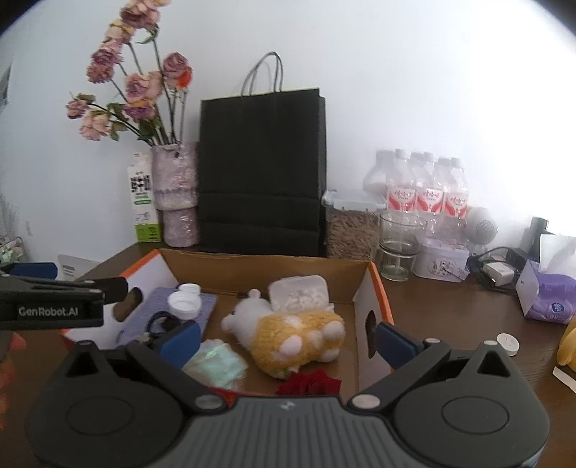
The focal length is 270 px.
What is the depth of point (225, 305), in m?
0.381
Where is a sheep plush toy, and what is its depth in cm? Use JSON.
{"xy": [283, 342], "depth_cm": 23.6}
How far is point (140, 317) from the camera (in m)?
0.284
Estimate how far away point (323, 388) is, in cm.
20.2
